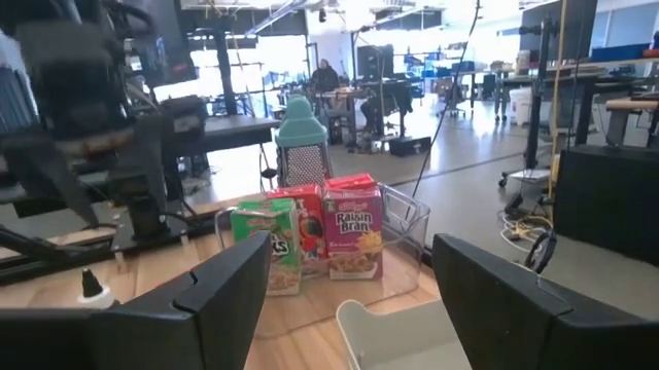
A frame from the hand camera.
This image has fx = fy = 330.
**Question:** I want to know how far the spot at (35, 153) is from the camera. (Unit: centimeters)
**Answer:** Around 24 cm.

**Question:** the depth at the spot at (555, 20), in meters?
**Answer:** About 2.26 m.

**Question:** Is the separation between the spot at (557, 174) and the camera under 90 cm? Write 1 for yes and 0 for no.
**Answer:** 0

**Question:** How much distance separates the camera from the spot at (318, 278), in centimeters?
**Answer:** Approximately 47 cm.

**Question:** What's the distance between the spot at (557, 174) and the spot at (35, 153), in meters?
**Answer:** ~2.52 m

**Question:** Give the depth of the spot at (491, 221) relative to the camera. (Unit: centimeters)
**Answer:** The depth is 248 cm.

